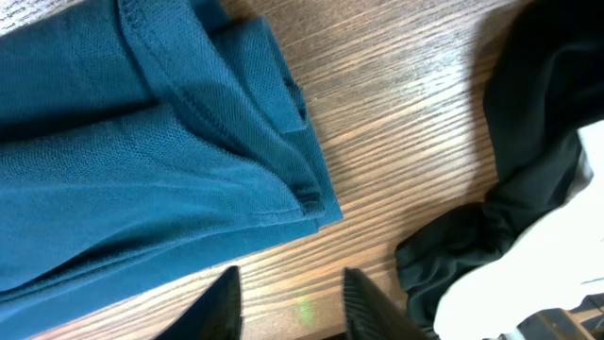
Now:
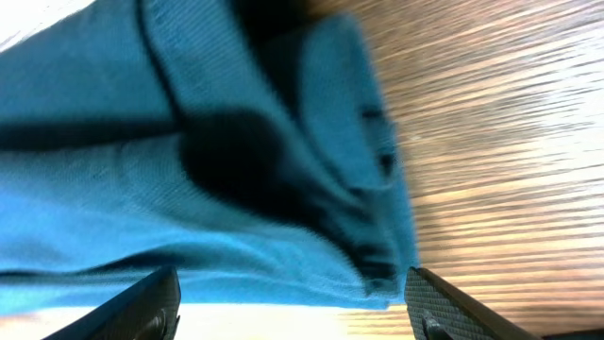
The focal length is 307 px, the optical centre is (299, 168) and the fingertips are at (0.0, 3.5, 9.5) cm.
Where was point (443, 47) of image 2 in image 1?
[321, 37]
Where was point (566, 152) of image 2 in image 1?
[402, 95]
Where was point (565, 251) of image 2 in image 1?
[416, 162]
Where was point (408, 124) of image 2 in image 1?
[308, 89]
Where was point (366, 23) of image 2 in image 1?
[271, 23]
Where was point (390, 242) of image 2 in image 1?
[312, 176]
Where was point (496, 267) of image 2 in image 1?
[381, 185]
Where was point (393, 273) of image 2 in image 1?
[318, 197]
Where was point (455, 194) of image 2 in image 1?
[346, 135]
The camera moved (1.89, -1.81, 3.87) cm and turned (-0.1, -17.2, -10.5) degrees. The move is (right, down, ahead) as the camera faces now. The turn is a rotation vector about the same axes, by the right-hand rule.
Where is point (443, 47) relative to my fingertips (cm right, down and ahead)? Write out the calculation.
Match in image 1: (321, 37)
Lens distortion: small
Corrected for the turn = (321, 37) rotated by (0.1, 17.2, 10.5) degrees = (445, 41)
Parallax in y = 41 - 47 = -6 px, too small to triangulate
Depth by eye ≈ 8.4 cm
Right of the camera = (x - centre x) * depth / focal length = (443 - 299) * 8.4 / 307 = 3.9 cm
Down from the camera = (y - centre y) * depth / focal length = (47 - 168) * 8.4 / 307 = -3.3 cm
From the fingertips = (right, down, depth) - fingertips = (3.9, -3.3, 8.4) - (0.0, 3.5, 9.5) = (3.9, -6.8, -1.1) cm
Between the fingers? no
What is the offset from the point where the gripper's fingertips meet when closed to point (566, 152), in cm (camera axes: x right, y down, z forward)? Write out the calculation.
Match in image 1: (402, 95)
Lens distortion: small
Corrected for the turn = (402, 95) rotated by (0.1, 17.2, 10.5) degrees = (534, 115)
Parallax in y = 115 - 152 = -37 px
Pixels from centre = 115 - 168 = -53 px
Depth = (focal length * move down - pixels from centre * move ahead) / parallax = (307 * (-1.81) - (-53) * 3.87) / (-37) = (-555.67 - (-205.11)) / (-37) = -350.56 / (-37) = 9.5 cm
Right of the camera = (x - centre x) * depth / focal length = (566 - 299) * 9.5 / 307 = 8.3 cm
Down from the camera = (y - centre y) * depth / focal length = (152 - 168) * 9.5 / 307 = -0.5 cm
From the fingertips = (right, down, depth) - fingertips = (8.3, -0.5, 9.5) - (0.0, 3.5, 9.5) = (8.3, -4.0, 0.0) cm
Between the fingers? no
